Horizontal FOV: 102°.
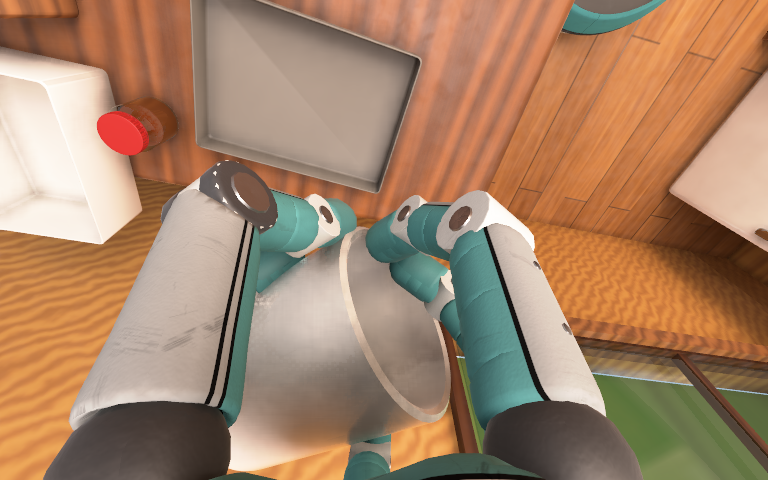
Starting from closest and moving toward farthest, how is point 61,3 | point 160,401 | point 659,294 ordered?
1. point 160,401
2. point 61,3
3. point 659,294

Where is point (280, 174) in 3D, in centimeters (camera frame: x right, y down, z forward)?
(-22.4, -14.2, 68.0)

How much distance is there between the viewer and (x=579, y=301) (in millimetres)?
1212

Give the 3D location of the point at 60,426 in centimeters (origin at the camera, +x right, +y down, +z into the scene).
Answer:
(-58.0, 33.4, 56.3)

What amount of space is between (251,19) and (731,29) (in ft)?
5.81

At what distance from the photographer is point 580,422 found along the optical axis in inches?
1.53

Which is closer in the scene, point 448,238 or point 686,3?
point 448,238

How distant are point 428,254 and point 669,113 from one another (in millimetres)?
1887

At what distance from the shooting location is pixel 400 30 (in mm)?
533

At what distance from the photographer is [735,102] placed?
1373mm

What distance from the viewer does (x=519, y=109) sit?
611mm

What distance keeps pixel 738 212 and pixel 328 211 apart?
1.90 meters

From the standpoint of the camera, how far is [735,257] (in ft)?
6.07

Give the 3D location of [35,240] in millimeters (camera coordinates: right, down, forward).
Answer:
(-977, 1, 880)

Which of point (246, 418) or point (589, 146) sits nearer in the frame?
point (246, 418)

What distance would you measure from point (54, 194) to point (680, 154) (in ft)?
7.61

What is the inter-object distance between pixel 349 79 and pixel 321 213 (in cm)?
55.2

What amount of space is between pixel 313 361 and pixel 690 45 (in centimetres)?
187.0

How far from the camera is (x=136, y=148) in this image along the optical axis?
531mm

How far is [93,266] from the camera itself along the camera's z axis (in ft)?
2.80

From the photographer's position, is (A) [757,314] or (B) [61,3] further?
(A) [757,314]

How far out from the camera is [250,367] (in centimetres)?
10.8

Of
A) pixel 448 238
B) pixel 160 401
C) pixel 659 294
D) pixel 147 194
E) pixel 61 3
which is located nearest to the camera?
pixel 160 401
